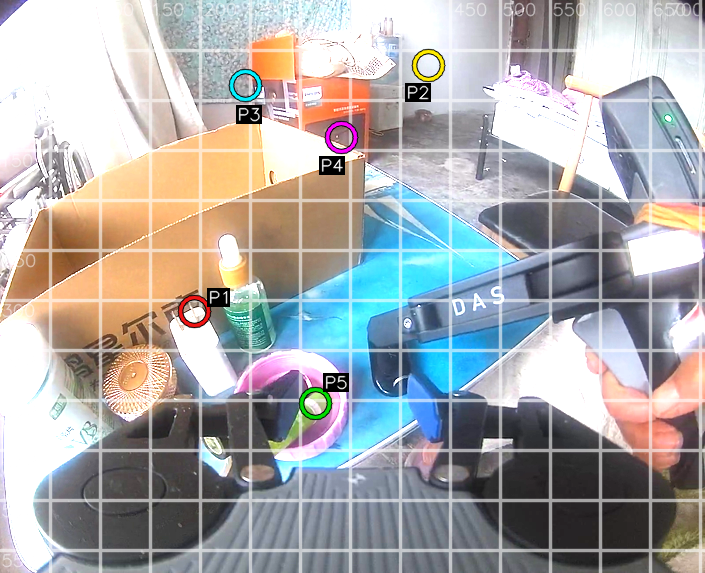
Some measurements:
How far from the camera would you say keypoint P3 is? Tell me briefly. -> Along the camera's viewing axis, keypoint P3 is 161.7 centimetres out.
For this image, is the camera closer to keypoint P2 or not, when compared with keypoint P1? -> no
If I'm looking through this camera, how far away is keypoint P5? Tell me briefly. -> The camera sees keypoint P5 at a depth of 19.8 centimetres.
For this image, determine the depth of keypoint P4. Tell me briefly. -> The distance from the camera to keypoint P4 is 147.3 centimetres.
